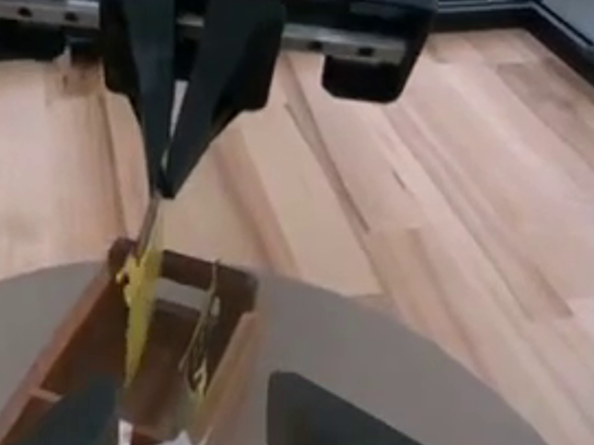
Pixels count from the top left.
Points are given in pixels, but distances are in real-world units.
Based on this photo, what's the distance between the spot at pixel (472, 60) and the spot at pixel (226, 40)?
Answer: 42.0 cm or so.
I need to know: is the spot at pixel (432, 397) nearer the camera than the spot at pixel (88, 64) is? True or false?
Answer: True
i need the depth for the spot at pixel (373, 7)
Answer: It's about 29.6 cm away.
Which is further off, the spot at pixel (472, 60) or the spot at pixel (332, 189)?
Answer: I think the spot at pixel (472, 60).
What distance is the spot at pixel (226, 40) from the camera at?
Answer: Maybe 27.4 cm.
